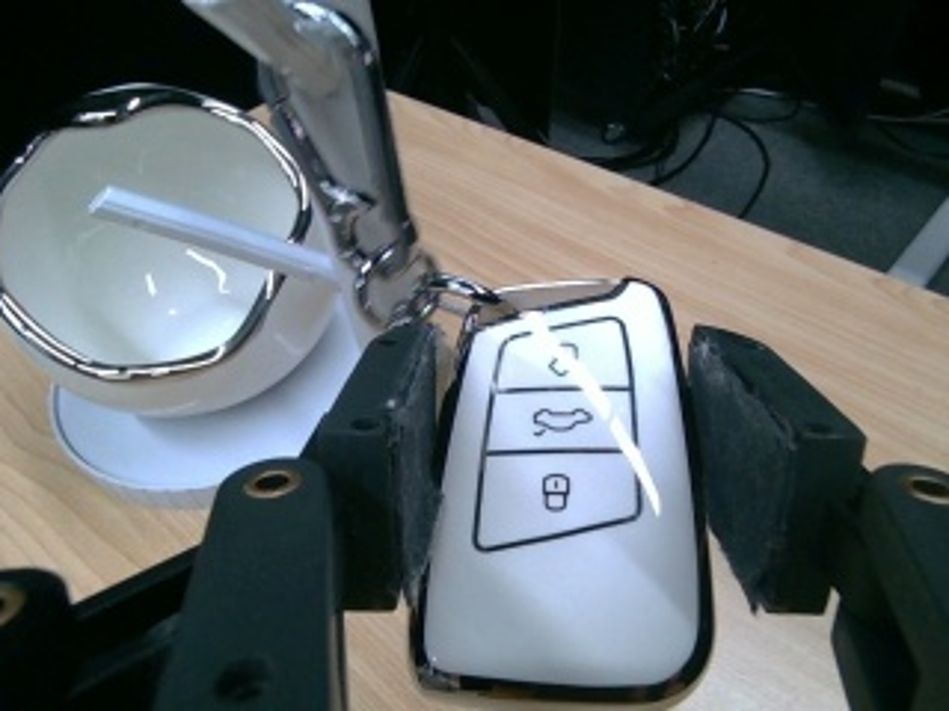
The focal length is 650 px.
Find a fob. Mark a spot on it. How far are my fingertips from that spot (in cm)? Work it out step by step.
Where the fingertips would meet: pixel (559, 404), depth ≈ 11.2 cm
Fob: pixel (564, 593), depth ≈ 8.5 cm
Forward = object depth − fingertip depth = 8.5 − 11.2 = -2.7 cm
Right of the fingertips ≈ -0.1 cm
Down from the fingertips ≈ 2.3 cm
Distance = √(forward² + right² + down²) = √((-2.7)² + (-0.1)² + 2.3²) = 3.5 cm
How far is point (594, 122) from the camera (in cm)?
156.4
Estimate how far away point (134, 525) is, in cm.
26.4
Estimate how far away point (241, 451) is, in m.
0.27
